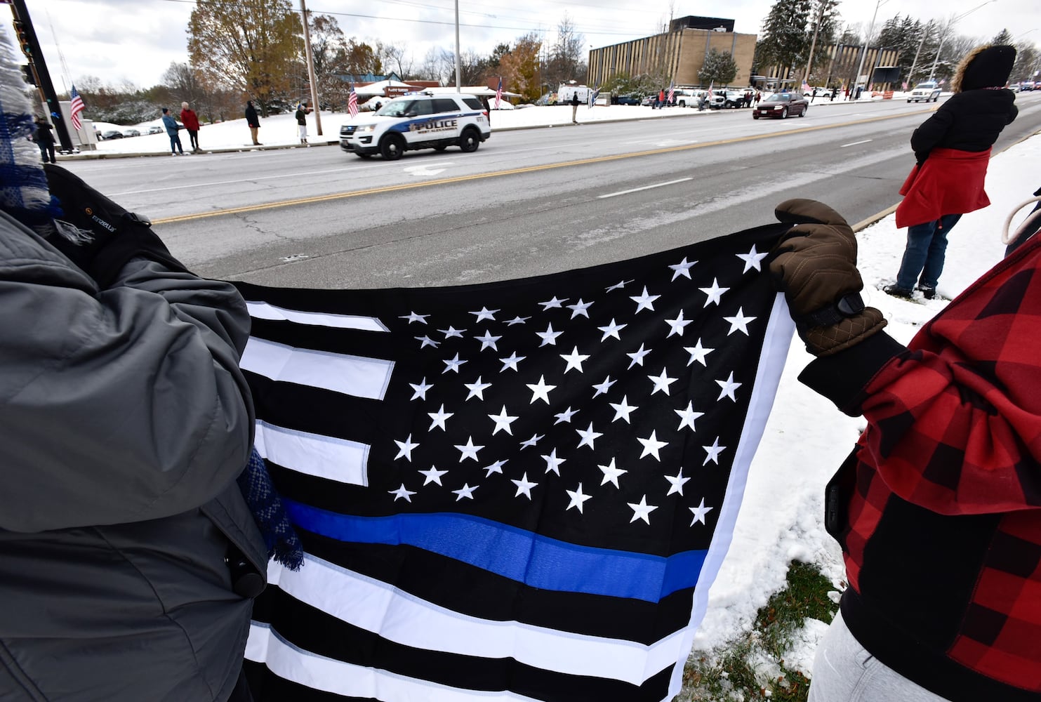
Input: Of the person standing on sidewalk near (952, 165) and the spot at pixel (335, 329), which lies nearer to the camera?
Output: The spot at pixel (335, 329)
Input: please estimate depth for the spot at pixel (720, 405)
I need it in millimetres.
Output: Roughly 1613 millimetres
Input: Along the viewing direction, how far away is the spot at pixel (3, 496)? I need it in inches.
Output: Roughly 38.9 inches
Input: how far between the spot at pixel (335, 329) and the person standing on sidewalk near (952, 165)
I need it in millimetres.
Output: Roughly 3867 millimetres
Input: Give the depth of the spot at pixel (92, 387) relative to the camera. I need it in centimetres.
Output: Roughly 100.7 centimetres
